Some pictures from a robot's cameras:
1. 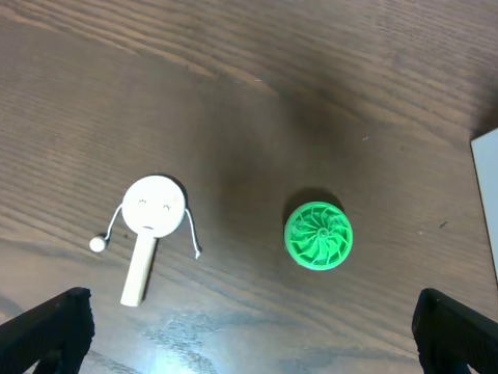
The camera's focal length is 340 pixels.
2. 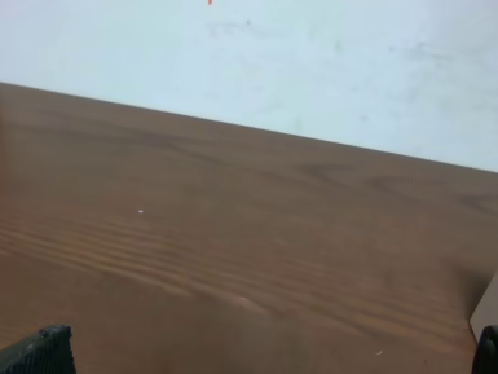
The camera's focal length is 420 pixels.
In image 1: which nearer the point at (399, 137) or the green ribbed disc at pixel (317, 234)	the green ribbed disc at pixel (317, 234)
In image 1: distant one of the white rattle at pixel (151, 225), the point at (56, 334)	the white rattle at pixel (151, 225)
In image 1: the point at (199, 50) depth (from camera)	31.3 cm
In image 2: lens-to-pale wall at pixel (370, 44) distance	52.3 cm
